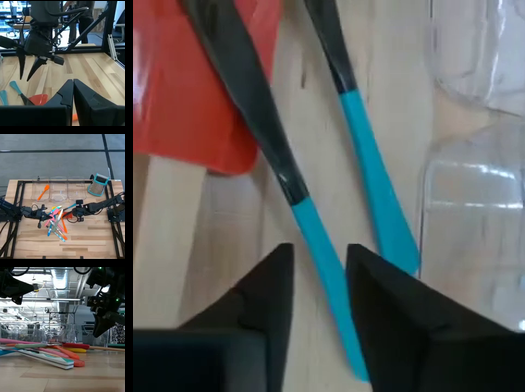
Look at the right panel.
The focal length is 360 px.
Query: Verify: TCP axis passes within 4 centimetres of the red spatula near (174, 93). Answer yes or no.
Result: no
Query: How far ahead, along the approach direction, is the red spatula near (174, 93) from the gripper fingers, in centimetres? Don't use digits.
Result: four centimetres
